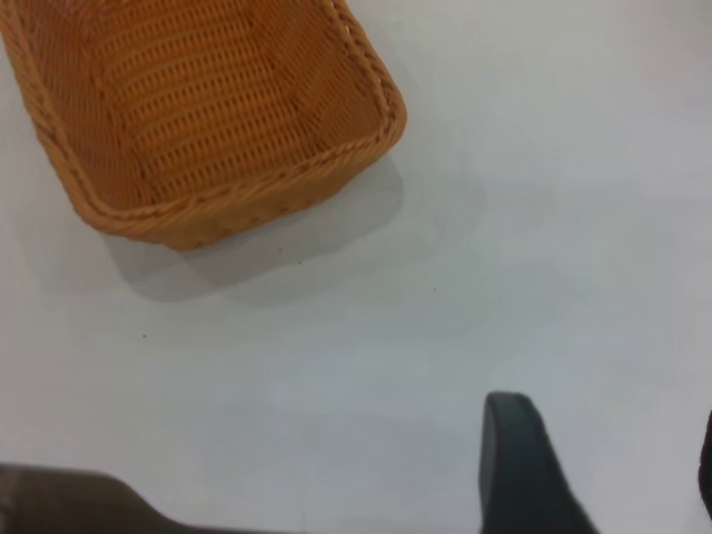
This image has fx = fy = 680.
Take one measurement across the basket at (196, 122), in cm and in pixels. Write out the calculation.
True size: about 20.8 cm
Edge pixels: (35, 125), (404, 125)
Apparent size = 404 - 35 = 369 px
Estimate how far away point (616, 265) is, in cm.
45.1
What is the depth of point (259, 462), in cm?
38.5
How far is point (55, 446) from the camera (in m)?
0.385
